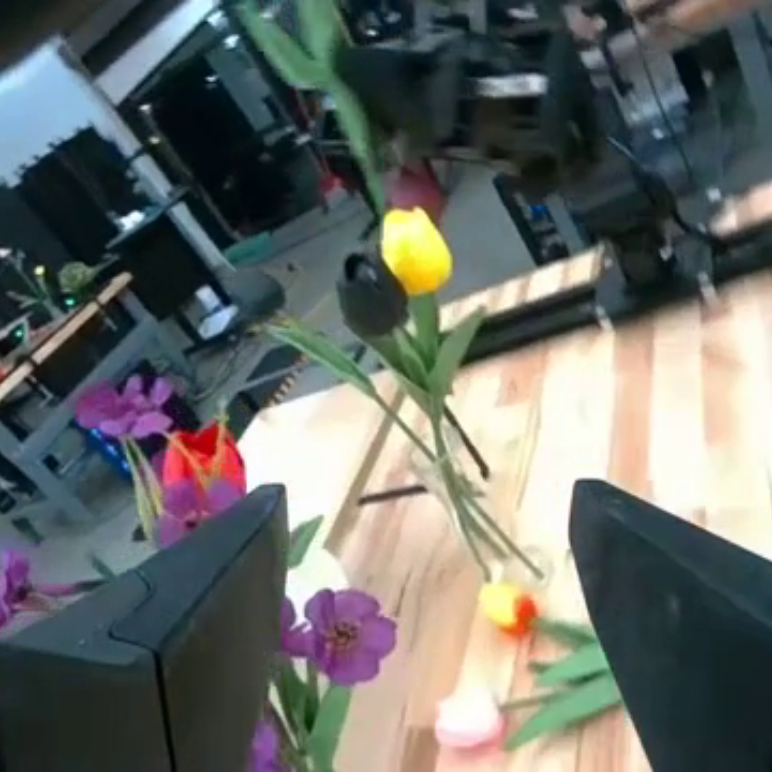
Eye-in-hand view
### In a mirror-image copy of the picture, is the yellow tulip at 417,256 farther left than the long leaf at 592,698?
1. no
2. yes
1

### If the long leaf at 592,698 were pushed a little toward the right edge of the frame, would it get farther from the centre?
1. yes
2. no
1

